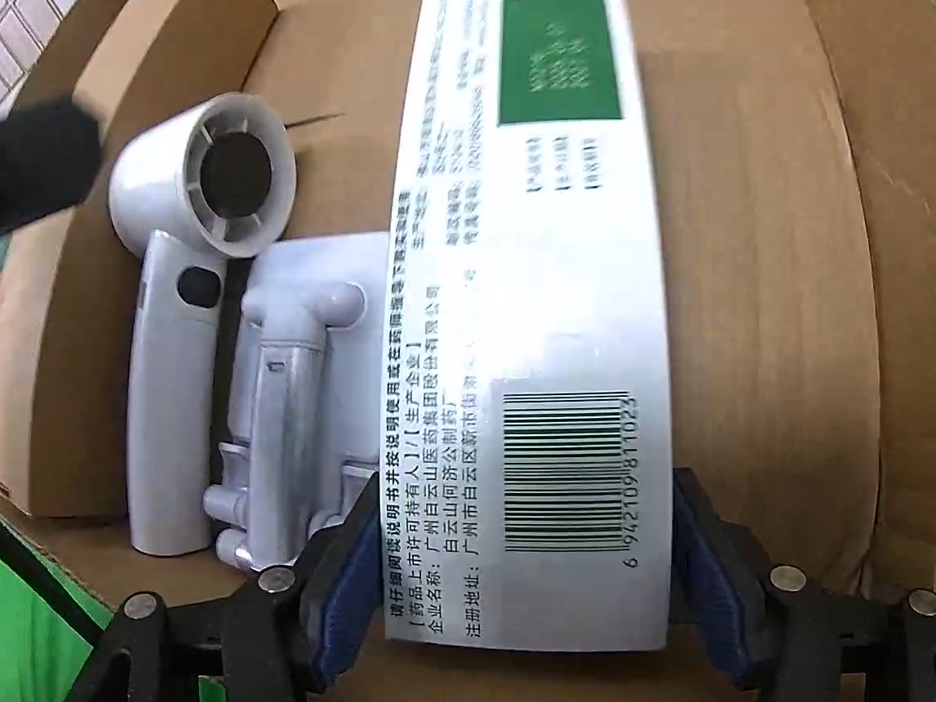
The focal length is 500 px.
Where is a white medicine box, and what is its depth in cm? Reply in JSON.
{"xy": [530, 304], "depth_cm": 10.1}
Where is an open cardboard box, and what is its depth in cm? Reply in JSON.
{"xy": [799, 239], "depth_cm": 12.6}
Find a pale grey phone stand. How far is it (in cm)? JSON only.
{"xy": [293, 386], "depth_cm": 13.0}
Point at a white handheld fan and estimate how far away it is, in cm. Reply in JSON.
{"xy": [203, 272], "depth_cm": 14.4}
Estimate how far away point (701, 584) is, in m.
0.086
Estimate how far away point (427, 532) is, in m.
0.097
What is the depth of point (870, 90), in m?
0.113
